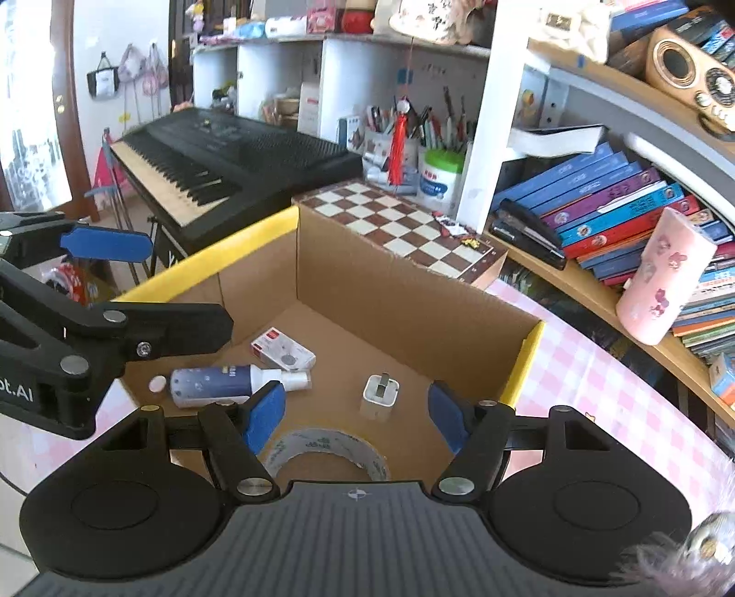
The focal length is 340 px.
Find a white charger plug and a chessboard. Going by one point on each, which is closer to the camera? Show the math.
White charger plug: pixel (381, 394), depth ≈ 26.6 cm
Chessboard: pixel (404, 225), depth ≈ 44.6 cm
Depths: 26.6 < 44.6
Closer: white charger plug
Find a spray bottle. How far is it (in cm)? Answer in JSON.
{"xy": [229, 383], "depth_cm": 25.5}
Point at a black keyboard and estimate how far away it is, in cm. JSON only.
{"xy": [220, 155], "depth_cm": 63.3}
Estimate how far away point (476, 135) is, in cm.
39.0
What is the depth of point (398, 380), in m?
0.308
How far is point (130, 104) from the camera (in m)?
1.625
